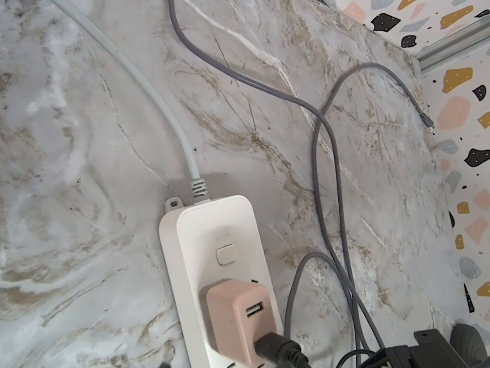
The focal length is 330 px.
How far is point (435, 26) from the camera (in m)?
0.581
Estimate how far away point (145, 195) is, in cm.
24.3
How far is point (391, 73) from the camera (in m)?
0.537
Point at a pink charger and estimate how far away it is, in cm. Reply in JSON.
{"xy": [238, 320], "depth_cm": 19.1}
